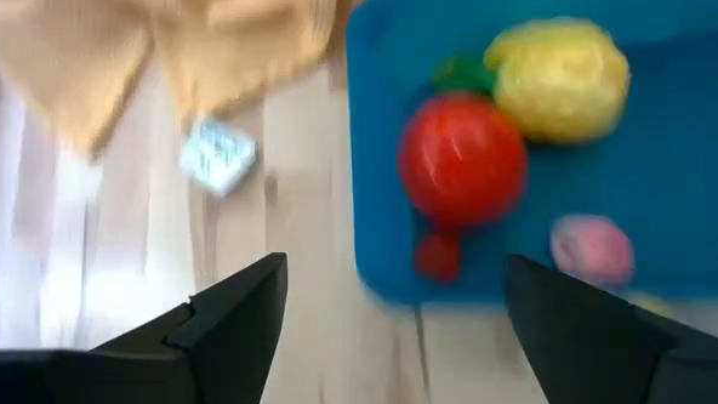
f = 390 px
(1) Tell me which of the spot at pixel <633, 314> and the spot at pixel <52, 135> is more distant from the lens.
Solution: The spot at pixel <52, 135>
(2) The spot at pixel <152, 336> is how far from the camera?
Solution: Roughly 6.2 cm
(3) Estimate depth: the spot at pixel <410, 376>.
Solution: Roughly 19.8 cm
